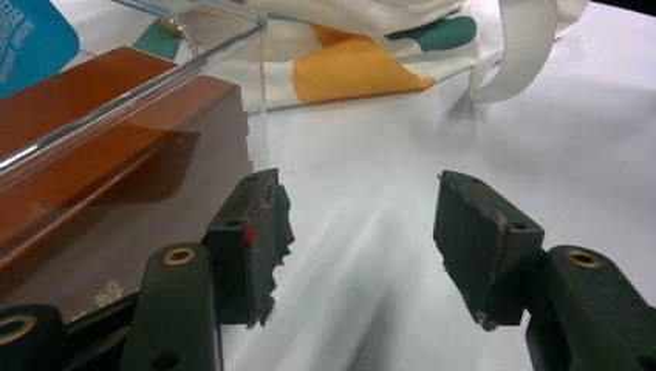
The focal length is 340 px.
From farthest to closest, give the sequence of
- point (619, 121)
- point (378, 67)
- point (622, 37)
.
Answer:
point (622, 37)
point (619, 121)
point (378, 67)

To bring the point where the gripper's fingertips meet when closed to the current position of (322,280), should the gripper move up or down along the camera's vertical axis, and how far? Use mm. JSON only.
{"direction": "down", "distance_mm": 34}

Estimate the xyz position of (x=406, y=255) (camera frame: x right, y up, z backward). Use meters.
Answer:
(0.032, -0.029, -0.138)

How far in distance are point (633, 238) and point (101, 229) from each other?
20.8 centimetres

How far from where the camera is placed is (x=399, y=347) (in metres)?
0.113

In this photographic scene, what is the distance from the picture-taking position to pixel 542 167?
18.2cm

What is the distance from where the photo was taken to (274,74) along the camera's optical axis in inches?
7.04

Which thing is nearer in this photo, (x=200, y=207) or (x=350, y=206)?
(x=200, y=207)

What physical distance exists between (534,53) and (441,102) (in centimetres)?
6.2

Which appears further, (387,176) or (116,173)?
(387,176)

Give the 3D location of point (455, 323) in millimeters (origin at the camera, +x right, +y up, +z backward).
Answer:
(46, -50, -120)

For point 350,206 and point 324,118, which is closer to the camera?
point 350,206

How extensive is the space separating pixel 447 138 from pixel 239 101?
0.424ft

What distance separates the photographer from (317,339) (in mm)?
113

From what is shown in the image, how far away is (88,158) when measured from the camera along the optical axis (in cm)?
7.7

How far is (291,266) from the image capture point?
0.130 meters

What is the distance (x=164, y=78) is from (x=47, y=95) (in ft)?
0.184

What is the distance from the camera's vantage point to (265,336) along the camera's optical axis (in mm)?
112

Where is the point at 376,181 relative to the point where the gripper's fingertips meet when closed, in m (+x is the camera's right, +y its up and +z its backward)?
(0.014, 0.004, -0.053)

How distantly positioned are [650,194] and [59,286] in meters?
0.250

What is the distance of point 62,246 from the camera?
69mm

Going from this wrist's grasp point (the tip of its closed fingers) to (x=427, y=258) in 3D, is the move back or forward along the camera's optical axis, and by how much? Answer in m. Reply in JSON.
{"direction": "forward", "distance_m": 0.026}

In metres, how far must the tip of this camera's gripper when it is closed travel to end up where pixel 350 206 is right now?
0.042

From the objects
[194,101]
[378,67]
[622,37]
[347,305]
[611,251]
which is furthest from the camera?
[622,37]

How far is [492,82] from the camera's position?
16.9 cm

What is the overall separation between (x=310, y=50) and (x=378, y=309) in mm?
147

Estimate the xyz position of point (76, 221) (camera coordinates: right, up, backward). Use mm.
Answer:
(-53, -8, -70)
